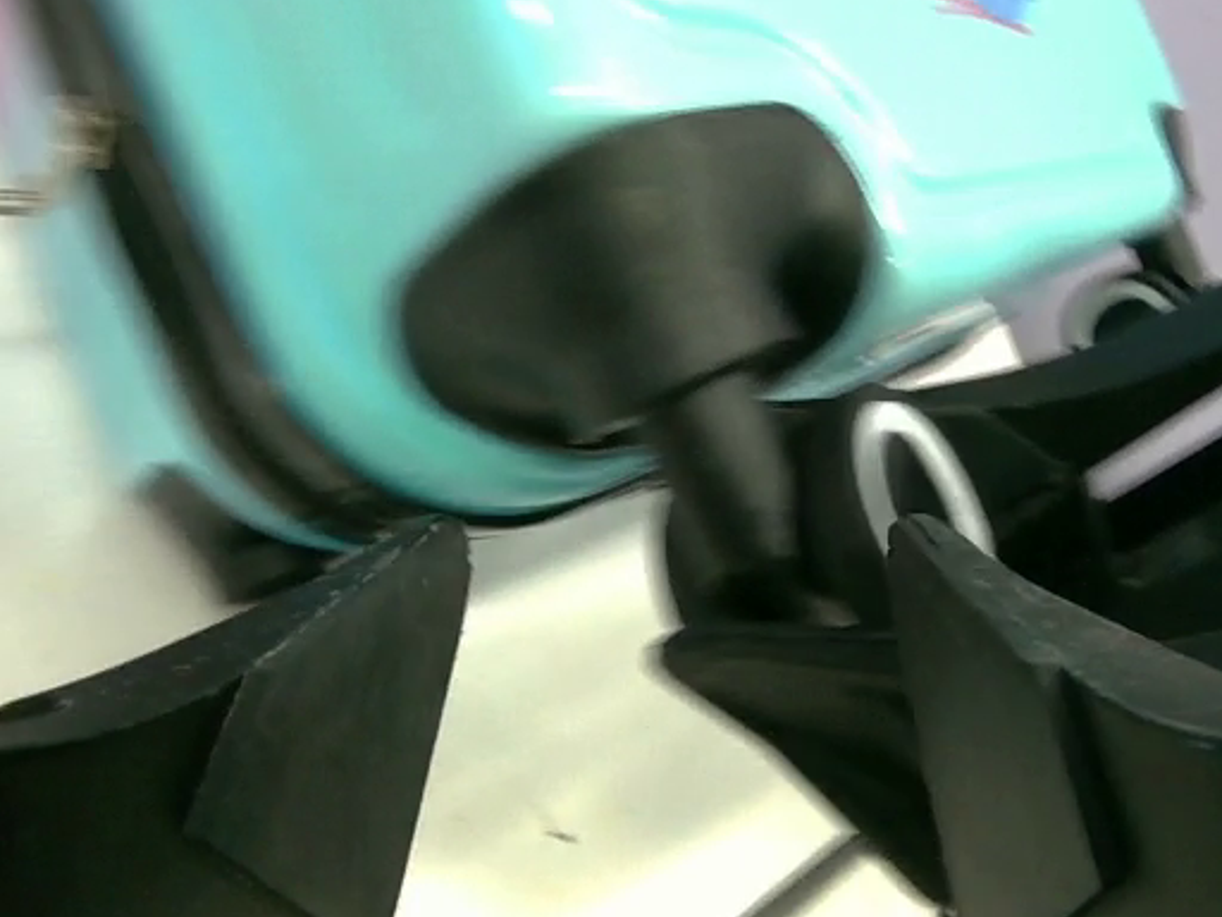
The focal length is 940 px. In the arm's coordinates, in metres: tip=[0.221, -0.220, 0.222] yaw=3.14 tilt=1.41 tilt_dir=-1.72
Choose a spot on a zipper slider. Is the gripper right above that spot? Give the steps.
Zipper slider: pixel (82, 122)
Spot straight below the gripper: (676, 535)
Offset right in the image: about -0.090 m
Offset up in the image: about 0.105 m
Image right, in the arm's axes = (cos(yaw), sin(yaw)) = (cos(3.14), sin(3.14)) = (-1.000, 0.002)
Image up, in the arm's axes = (-sin(yaw), cos(yaw)) = (-0.002, -1.000)
Move = offset right * image right + offset up * image up = -0.090 * (-1.000, 0.002) + 0.105 * (-0.002, -1.000) = (0.090, -0.105) m
Goal = tip + move = (0.221, -0.220) + (0.090, -0.105) = (0.311, -0.325) m
Length of the move = sqrt(0.090^2 + (-0.105)^2) = 0.138 m
Lined up (within 0.02 m)? 0.138 >= 0.02, so no
